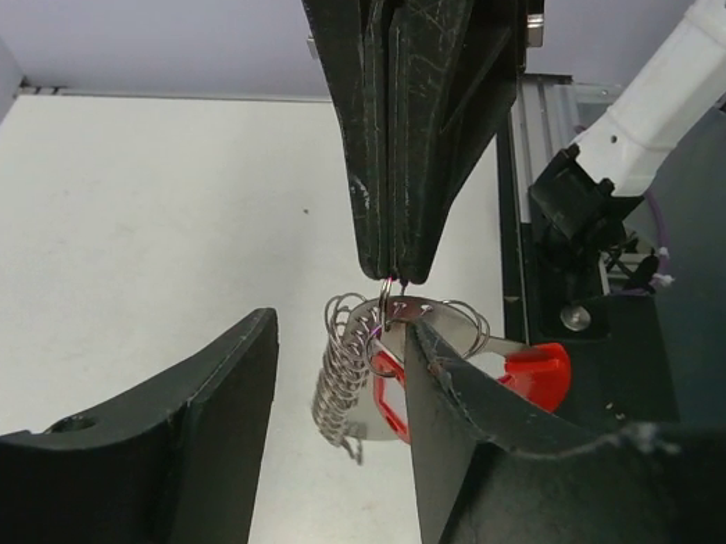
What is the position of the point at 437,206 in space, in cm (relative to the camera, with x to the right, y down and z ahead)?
(2.0, -1.7, 14.4)

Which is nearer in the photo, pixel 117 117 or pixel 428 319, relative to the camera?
pixel 428 319

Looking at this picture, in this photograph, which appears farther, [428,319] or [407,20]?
[428,319]

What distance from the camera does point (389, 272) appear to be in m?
0.150

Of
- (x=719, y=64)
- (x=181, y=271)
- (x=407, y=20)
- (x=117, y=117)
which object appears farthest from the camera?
(x=117, y=117)

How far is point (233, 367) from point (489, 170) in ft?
2.082

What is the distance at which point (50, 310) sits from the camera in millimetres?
601

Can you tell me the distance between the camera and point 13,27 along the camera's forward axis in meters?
0.756

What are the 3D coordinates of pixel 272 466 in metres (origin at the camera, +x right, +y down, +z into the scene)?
(-0.084, 0.181, 0.507)

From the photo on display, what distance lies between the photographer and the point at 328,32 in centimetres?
13.3

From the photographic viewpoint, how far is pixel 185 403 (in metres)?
0.084

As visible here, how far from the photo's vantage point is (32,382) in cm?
55.7

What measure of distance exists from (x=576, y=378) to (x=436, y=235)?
0.456 meters

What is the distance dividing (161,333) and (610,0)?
662mm

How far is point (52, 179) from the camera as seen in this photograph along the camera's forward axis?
2.311 ft

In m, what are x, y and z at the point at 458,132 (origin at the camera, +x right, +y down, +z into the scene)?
(0.026, -0.038, 0.147)

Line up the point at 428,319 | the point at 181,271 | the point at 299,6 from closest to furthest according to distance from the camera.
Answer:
the point at 428,319
the point at 181,271
the point at 299,6

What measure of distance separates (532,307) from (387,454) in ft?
0.720

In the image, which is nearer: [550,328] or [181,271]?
[550,328]

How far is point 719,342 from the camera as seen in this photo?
0.560 m

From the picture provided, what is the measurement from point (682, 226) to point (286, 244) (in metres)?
0.463

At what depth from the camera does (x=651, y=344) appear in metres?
0.560

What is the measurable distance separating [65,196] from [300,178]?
0.302 metres
